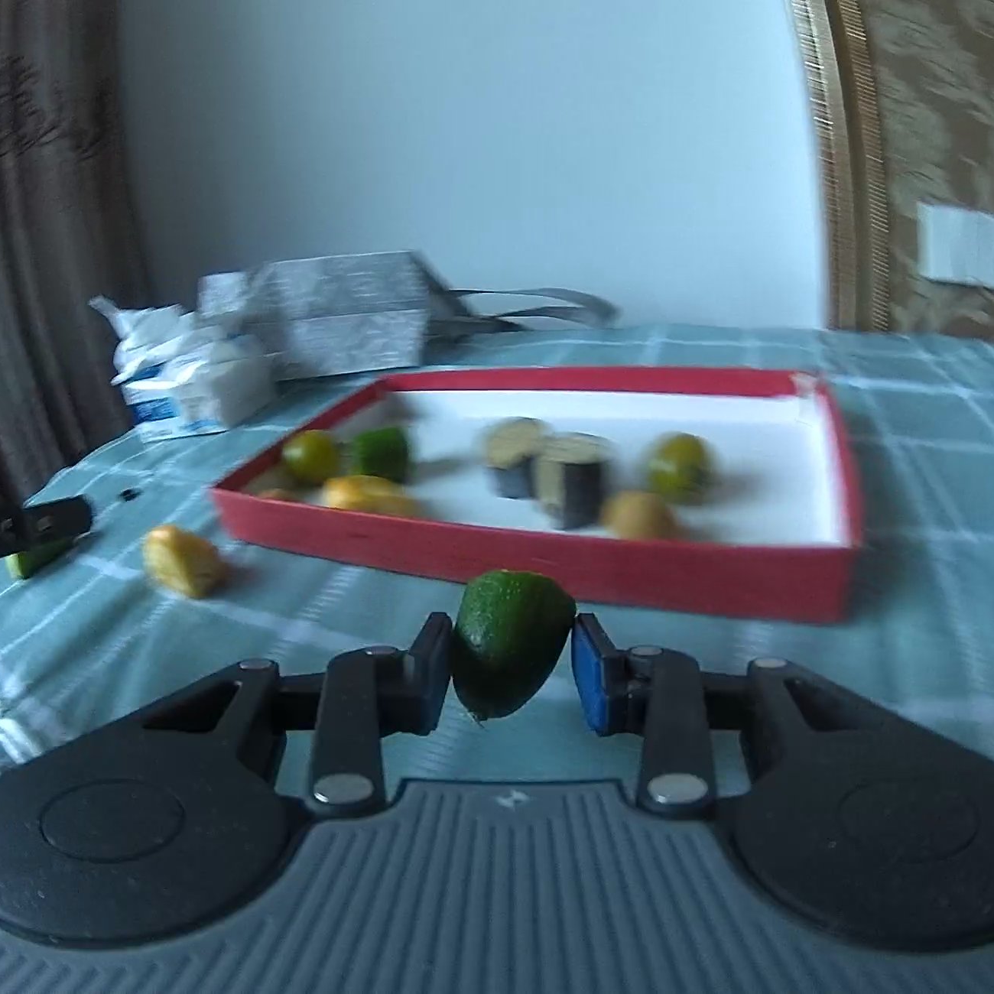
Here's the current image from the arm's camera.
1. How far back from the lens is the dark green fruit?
About 119 mm
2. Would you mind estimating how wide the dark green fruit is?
About 24 mm
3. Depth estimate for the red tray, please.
About 214 mm
